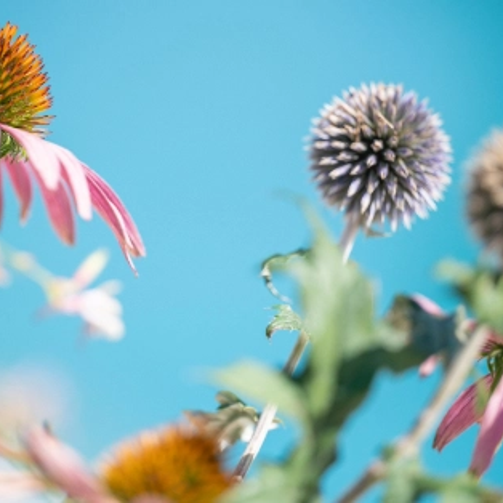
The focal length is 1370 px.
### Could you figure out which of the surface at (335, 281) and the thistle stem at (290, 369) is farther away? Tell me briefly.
The thistle stem at (290, 369).

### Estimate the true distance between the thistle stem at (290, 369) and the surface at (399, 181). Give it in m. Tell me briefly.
Best guess: 0.099m.

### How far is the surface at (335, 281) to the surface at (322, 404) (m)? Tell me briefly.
I get 0.024m.

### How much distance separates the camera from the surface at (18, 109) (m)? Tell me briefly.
It's about 0.391m away.

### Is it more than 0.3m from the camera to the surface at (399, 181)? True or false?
True

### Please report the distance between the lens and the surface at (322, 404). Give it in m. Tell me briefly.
Somewhere near 0.246m.

